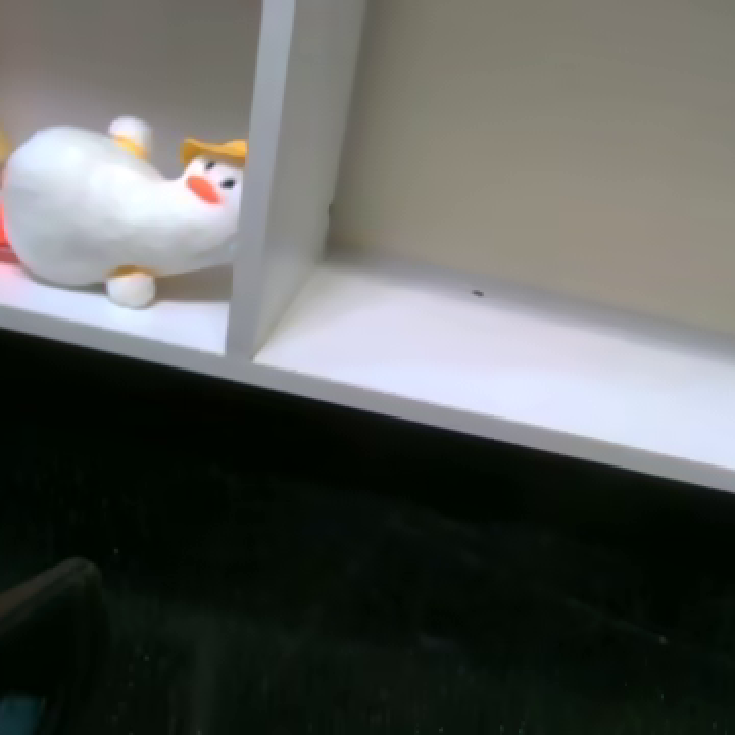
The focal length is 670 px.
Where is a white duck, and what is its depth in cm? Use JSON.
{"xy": [111, 205], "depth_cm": 30.9}
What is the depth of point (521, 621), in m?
0.326
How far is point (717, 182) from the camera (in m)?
0.444
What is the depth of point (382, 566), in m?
0.338
